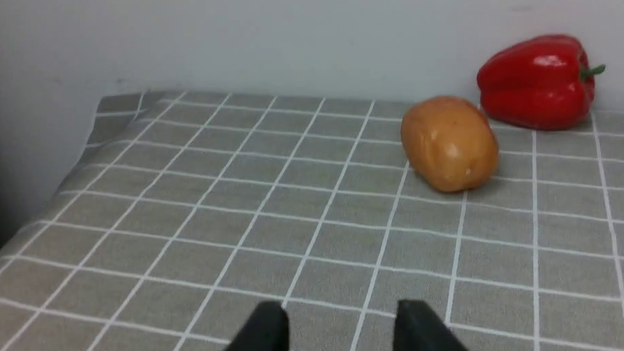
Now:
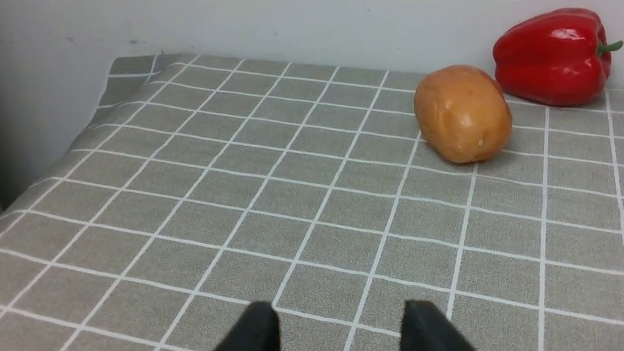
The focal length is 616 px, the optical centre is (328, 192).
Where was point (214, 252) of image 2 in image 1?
[204, 292]
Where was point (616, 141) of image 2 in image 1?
[604, 163]
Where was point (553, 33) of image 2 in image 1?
[535, 60]
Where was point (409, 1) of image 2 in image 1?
[393, 31]
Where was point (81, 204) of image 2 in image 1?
[70, 247]
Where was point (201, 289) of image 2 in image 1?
[192, 331]
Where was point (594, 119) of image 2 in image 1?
[581, 142]
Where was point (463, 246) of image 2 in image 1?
[455, 277]
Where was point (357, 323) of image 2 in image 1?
out of view
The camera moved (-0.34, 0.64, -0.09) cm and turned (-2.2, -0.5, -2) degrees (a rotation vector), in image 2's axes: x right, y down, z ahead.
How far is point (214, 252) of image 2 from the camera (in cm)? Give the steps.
In image 1: (204, 292)
Lens distortion: small
Without the rotation = (204, 292) rotated by (2.2, 0.5, 2) degrees = (207, 263)
Shift in y = 263 − 252 = 11 px
Pixels from centre = 263 − 192 = 71 px
Depth = (focal length × move down − pixels from centre × move ahead) / shift = (616 × 0.64 − 71 × (-0.09)) / 11 = (394.24 − (-6.39)) / 11 = 400.63 / 11 = 36.4 cm
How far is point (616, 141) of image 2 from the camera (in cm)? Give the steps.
In image 1: (604, 163)
Lens distortion: small
Without the rotation = (604, 163) rotated by (2.2, 0.5, 2) degrees = (612, 149)
Shift in y = 149 − 141 = 8 px, too small to triangulate
Depth by eye ≈ 47.1 cm
